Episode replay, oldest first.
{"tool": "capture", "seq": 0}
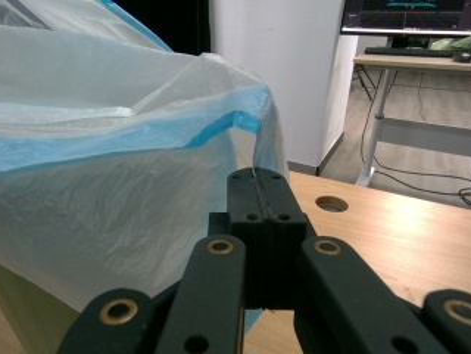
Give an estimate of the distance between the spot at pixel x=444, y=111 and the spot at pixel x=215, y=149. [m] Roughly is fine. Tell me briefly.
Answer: Around 3.87 metres, point to point.
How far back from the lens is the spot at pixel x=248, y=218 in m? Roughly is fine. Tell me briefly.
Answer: Approximately 0.08 metres.
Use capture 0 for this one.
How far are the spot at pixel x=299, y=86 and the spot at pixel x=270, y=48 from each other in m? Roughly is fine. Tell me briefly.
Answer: roughly 0.27 metres
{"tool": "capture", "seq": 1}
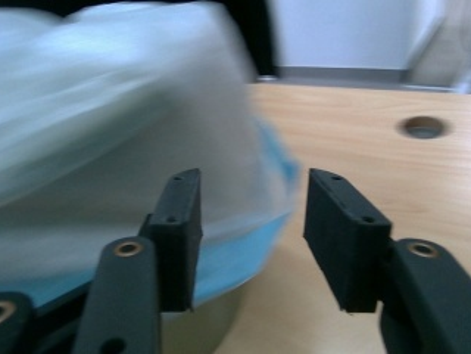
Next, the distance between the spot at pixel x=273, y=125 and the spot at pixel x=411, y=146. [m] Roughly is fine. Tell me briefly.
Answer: Just about 0.17 metres.
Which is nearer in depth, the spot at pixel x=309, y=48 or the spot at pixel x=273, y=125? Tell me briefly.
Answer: The spot at pixel x=273, y=125 is nearer the lens.
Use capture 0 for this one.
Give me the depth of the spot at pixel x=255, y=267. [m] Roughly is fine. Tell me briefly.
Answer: Approximately 0.08 metres.
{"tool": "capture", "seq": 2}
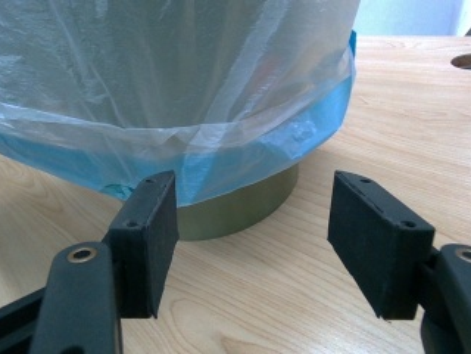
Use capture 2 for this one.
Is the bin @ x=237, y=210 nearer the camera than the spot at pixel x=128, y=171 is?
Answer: no
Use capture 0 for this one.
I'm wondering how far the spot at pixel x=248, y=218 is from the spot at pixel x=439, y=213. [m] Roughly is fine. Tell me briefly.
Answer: Best guess: 0.51 metres.
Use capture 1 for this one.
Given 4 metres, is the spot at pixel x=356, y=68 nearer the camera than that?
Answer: yes
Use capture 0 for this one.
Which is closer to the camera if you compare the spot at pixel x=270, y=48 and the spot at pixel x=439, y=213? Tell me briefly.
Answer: I'd say the spot at pixel x=439, y=213.
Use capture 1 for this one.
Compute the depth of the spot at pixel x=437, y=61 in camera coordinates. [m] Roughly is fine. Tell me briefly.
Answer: It's 1.75 metres away.
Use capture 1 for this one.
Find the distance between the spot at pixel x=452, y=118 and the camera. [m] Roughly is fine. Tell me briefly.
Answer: About 0.37 metres from the camera.
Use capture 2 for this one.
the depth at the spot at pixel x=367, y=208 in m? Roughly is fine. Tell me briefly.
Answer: I'd estimate 0.08 metres.
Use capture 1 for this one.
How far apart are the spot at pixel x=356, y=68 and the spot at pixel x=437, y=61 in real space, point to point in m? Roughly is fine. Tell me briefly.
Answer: Just about 0.43 metres.
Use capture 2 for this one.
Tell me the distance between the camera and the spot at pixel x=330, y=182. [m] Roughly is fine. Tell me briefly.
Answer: The spot at pixel x=330, y=182 sits about 0.27 metres away.
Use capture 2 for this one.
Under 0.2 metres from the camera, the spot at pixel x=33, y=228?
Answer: no
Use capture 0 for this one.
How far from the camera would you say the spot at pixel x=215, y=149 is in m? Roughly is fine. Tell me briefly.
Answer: Approximately 0.14 metres.
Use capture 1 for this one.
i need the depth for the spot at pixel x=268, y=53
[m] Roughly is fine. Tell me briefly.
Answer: It's about 1.84 metres away.
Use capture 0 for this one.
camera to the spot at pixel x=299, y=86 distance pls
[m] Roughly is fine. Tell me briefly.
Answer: Around 1.83 metres.
